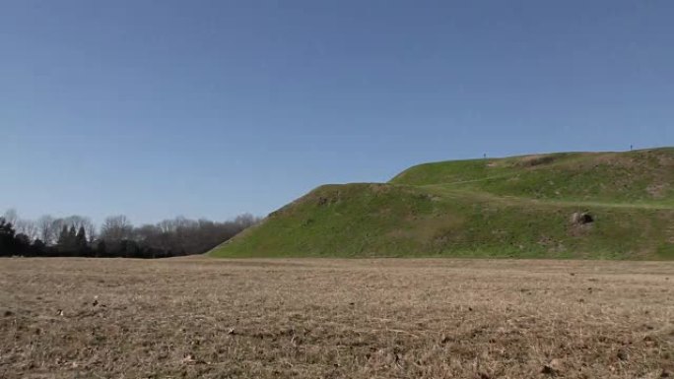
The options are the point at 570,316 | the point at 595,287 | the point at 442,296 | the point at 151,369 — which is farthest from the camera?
the point at 595,287

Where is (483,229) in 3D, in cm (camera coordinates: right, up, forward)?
(1631, -450, 6256)

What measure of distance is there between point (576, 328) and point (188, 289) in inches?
511

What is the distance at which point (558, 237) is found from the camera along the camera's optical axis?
57.5 meters

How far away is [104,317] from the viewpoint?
1246cm

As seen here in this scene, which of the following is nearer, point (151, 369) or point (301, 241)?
point (151, 369)

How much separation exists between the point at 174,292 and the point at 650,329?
1354 cm

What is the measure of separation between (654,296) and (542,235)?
4219 cm

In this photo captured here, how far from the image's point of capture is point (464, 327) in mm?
11258

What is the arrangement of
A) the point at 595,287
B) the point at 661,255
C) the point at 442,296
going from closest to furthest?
the point at 442,296
the point at 595,287
the point at 661,255

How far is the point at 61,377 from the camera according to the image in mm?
9320

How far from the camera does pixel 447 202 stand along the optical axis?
73062mm

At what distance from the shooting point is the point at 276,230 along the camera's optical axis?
77.2m

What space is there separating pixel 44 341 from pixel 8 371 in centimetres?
137

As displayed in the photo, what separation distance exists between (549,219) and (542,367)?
2217 inches

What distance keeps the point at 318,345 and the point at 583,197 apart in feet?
243

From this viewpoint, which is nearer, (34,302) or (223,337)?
(223,337)

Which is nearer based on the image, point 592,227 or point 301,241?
point 592,227

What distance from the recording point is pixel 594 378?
354 inches

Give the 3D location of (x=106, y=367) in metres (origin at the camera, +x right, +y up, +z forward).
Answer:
(-3.98, -3.08, 9.70)

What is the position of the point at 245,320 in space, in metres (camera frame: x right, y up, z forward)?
(-1.94, -2.79, 11.95)

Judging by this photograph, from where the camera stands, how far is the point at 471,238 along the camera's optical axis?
6081 cm

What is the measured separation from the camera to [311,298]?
1595cm
